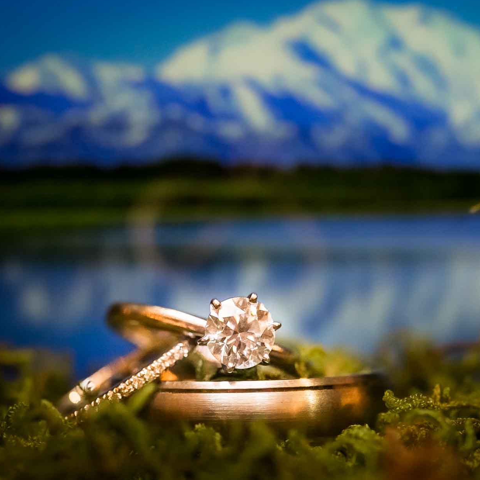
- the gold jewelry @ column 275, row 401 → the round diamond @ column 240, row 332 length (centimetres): 1
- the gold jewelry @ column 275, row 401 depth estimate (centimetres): 10
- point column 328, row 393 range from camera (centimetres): 11
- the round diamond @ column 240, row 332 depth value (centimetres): 11
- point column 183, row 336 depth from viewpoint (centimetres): 11
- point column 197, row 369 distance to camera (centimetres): 11
